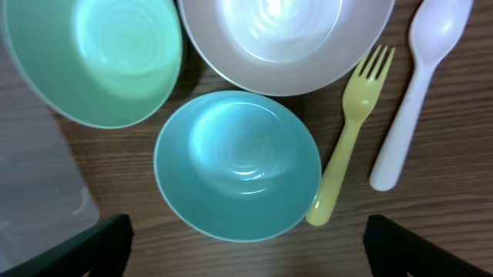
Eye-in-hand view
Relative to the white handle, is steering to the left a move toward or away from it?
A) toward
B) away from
B) away from
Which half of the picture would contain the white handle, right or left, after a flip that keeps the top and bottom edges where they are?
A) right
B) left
B) left
